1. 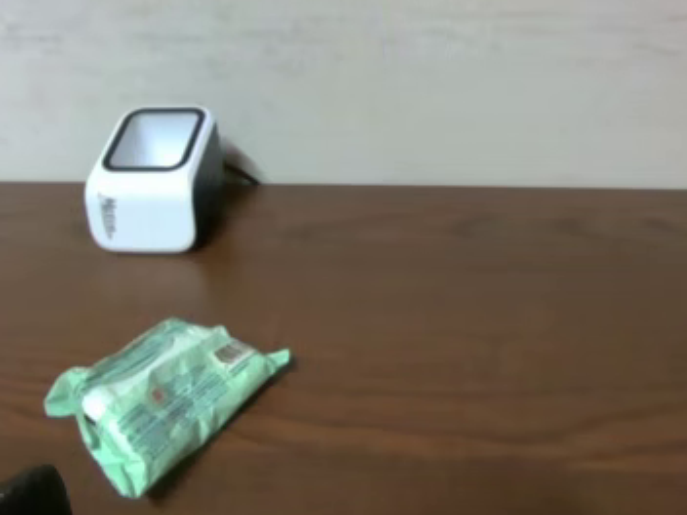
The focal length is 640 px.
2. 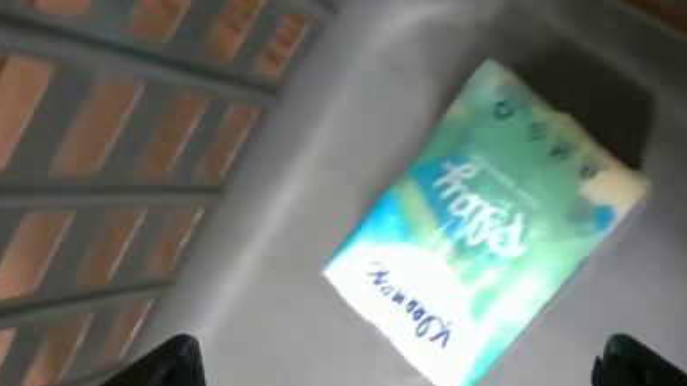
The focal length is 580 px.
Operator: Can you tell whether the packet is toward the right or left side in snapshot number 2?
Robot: Right.
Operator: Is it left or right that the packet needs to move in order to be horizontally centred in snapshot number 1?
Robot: Right.
